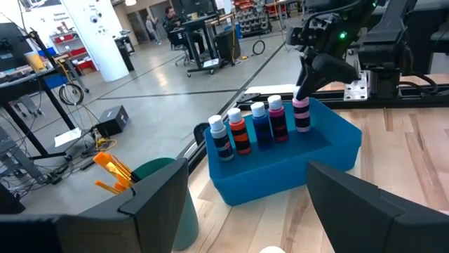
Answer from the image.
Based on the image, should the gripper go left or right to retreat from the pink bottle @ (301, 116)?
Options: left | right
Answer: left
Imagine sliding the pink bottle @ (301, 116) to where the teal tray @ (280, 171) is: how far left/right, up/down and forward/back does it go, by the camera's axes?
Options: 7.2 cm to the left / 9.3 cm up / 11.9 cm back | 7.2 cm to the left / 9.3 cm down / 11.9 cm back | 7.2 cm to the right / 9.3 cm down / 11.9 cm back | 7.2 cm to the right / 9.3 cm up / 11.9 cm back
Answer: 7.2 cm to the left / 9.3 cm down / 11.9 cm back
